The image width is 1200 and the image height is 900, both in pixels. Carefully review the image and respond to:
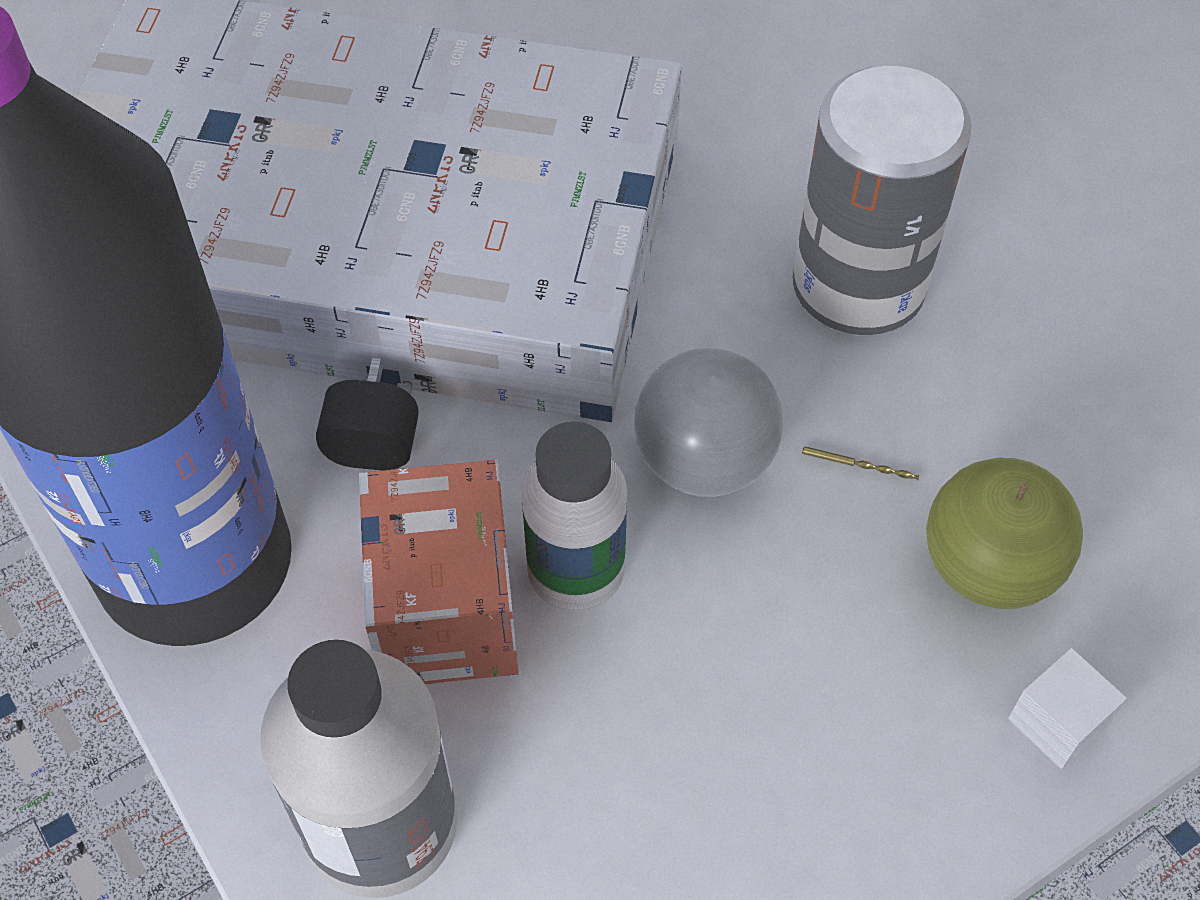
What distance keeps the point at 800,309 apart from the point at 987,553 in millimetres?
182

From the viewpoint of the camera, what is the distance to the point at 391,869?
614mm

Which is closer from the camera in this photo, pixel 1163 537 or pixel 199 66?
pixel 1163 537

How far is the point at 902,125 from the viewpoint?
696 millimetres

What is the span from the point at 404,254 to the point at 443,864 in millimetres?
274

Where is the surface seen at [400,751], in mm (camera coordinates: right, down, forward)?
(-69, 104, 558)

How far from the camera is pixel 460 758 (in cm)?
67.1

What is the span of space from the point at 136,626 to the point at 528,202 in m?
0.262

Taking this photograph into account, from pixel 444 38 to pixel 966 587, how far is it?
1.242 feet

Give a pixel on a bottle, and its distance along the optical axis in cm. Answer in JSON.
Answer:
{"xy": [361, 768], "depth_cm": 55.1}

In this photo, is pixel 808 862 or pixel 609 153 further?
pixel 609 153

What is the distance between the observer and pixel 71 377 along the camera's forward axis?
0.527 m

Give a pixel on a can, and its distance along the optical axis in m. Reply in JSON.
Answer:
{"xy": [878, 197], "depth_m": 0.698}

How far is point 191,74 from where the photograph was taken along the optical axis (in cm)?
80.2

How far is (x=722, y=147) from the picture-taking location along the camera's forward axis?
85.2 cm

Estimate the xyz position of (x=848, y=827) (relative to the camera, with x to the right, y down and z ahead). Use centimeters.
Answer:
(10.1, 15.3, 65.6)

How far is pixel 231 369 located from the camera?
1.984ft

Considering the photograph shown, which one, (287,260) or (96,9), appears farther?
(96,9)

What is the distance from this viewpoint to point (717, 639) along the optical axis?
2.297 ft
